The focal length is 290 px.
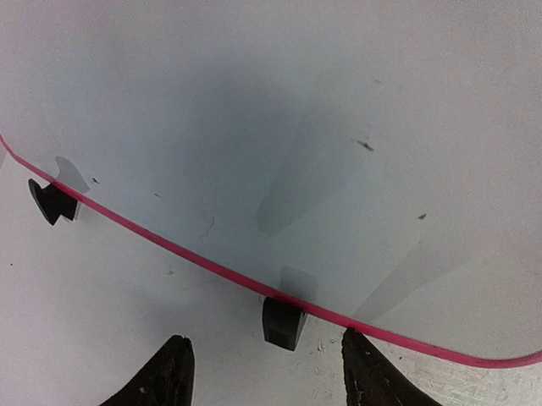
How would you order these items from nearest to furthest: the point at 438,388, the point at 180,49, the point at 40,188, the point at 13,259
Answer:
the point at 180,49 < the point at 438,388 < the point at 40,188 < the point at 13,259

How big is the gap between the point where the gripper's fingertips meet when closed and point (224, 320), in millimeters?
43

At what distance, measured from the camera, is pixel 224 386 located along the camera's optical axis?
0.124 metres

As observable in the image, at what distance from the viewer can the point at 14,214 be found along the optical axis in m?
0.206

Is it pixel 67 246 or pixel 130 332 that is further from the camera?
pixel 67 246

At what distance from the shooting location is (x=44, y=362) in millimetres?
164

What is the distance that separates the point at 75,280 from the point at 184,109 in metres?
0.161

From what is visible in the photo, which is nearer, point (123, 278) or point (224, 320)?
point (224, 320)

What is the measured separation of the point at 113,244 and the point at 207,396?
4.03 inches

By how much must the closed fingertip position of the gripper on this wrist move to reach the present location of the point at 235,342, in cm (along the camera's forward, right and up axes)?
(3.3, -1.6, -1.4)

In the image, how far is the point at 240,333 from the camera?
0.418 feet

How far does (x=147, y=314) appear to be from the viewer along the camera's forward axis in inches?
5.64

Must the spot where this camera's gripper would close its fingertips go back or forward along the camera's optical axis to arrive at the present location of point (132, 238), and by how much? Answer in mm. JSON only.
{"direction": "forward", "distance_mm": 61}

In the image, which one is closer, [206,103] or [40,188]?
[206,103]

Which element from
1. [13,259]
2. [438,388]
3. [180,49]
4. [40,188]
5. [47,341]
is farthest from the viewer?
[13,259]

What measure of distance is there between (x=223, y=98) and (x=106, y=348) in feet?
0.548

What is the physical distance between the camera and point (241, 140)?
2.77 inches

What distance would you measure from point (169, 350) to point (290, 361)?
0.063 meters

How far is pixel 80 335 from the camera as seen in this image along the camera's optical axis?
0.510 ft

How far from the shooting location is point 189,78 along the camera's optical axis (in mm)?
64

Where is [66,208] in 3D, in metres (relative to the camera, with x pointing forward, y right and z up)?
(0.160, -0.129, -0.003)

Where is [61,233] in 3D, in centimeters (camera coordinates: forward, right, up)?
(17.6, -14.8, -2.2)

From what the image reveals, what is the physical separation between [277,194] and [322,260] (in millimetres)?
26

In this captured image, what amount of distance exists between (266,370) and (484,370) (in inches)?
4.07

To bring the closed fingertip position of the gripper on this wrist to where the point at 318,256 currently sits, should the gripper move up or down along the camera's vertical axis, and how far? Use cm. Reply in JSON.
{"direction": "up", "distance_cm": 3.5}

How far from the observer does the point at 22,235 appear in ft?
0.639

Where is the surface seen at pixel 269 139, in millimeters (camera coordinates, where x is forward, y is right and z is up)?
(67, 1, 15)
